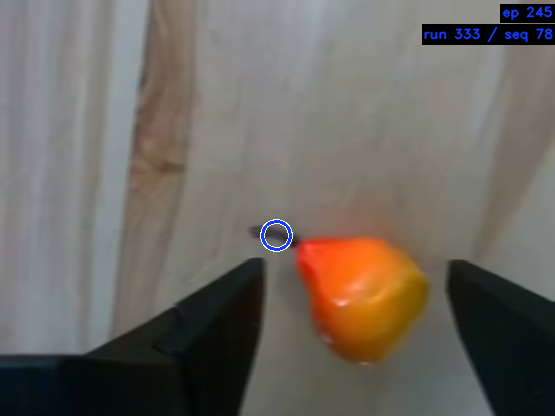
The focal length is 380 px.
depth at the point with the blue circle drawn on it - 11cm.
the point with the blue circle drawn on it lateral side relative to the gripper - Left.
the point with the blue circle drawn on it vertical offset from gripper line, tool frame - 1cm up.
